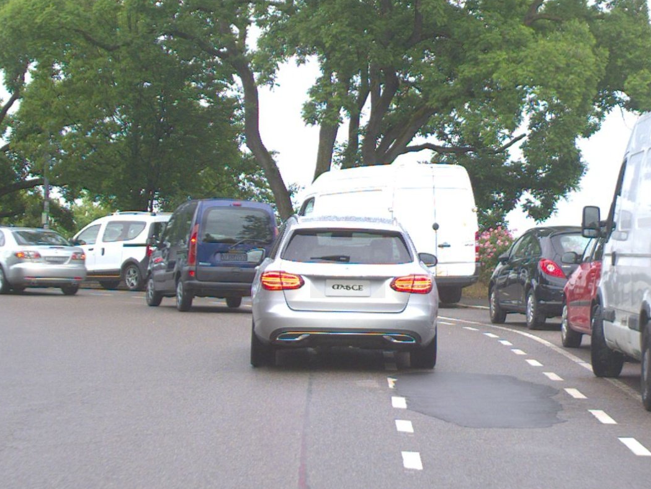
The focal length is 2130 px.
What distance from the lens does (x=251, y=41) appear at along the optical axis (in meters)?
52.8

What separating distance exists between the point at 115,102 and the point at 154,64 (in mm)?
1434

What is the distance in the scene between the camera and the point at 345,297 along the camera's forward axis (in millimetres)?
19121

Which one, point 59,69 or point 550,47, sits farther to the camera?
point 59,69

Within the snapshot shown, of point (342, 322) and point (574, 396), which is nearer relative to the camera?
point (574, 396)

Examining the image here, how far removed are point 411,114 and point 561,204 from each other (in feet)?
15.5

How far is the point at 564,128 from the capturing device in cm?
4373

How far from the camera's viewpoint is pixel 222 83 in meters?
58.1

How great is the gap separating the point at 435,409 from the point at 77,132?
49763 mm

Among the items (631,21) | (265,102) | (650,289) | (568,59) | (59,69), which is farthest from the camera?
(59,69)

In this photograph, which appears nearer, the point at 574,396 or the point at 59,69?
the point at 574,396

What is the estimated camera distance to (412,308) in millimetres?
19160

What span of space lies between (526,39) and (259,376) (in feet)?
87.7

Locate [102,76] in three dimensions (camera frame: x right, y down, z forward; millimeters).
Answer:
(-5902, -4400, 56367)

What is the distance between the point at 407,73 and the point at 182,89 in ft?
29.0

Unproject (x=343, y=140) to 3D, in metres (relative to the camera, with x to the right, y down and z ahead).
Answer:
(0.45, -2.58, 53.20)

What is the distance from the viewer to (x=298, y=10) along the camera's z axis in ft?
153

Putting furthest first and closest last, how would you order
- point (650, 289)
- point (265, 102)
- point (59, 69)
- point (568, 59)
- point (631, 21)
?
point (59, 69) → point (265, 102) → point (631, 21) → point (568, 59) → point (650, 289)

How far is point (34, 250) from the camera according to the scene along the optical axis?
44.2 metres

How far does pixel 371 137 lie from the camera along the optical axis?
54.9 m

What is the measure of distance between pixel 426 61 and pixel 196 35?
980 cm

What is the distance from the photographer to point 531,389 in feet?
58.7

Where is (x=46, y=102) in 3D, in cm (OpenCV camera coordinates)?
(-740, -375, 5679)
